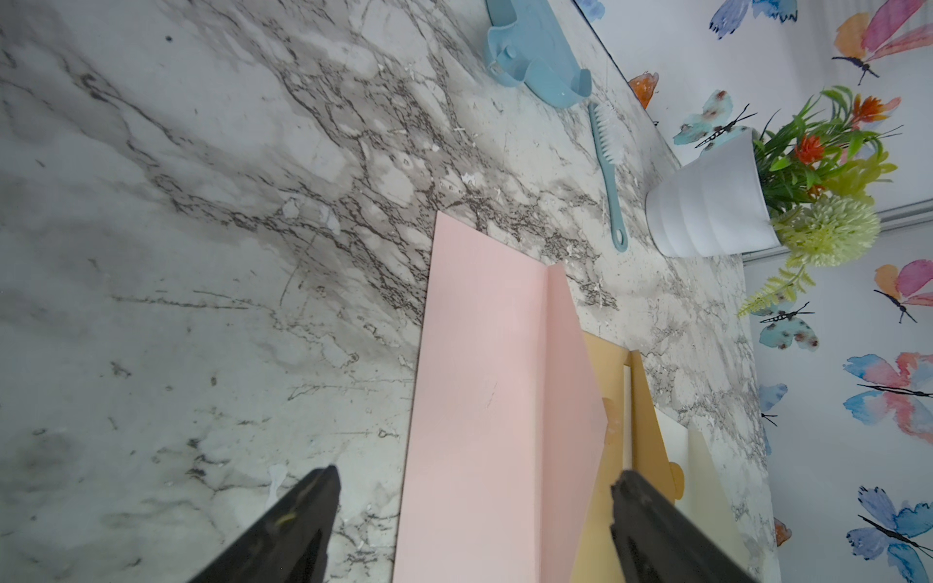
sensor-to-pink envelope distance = 22.0 cm.
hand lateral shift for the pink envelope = Right 2.6 cm.
